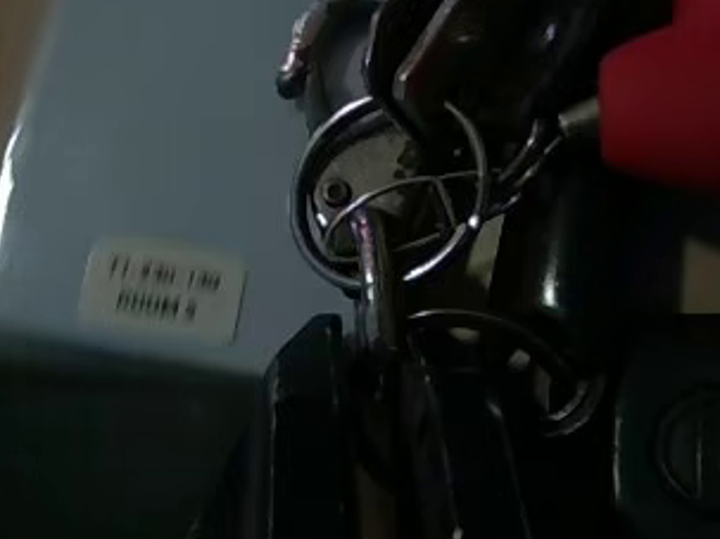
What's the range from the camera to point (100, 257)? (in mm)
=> Its depth is about 148 mm.
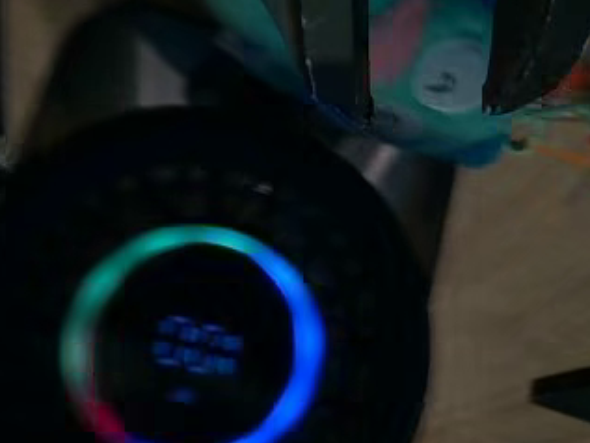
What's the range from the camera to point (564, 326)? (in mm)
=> Its depth is about 434 mm.
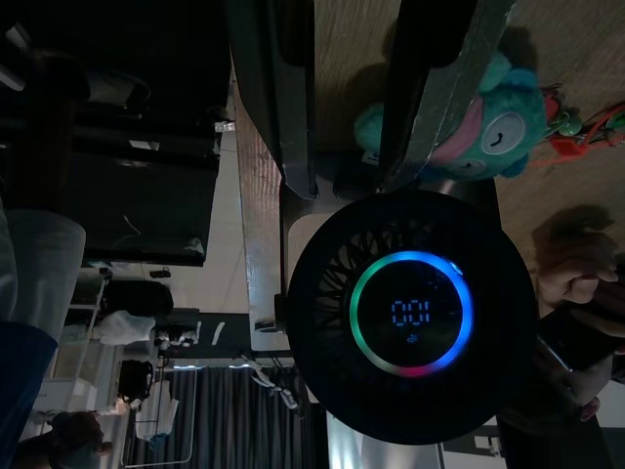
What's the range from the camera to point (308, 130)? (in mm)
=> Its depth is about 78 mm.
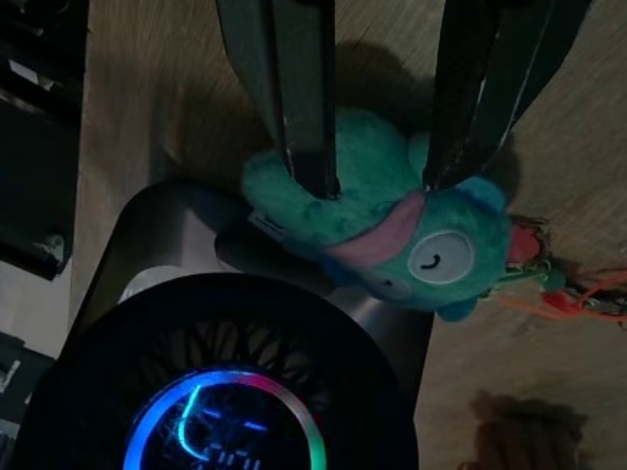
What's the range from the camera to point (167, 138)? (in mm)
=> Its depth is about 223 mm.
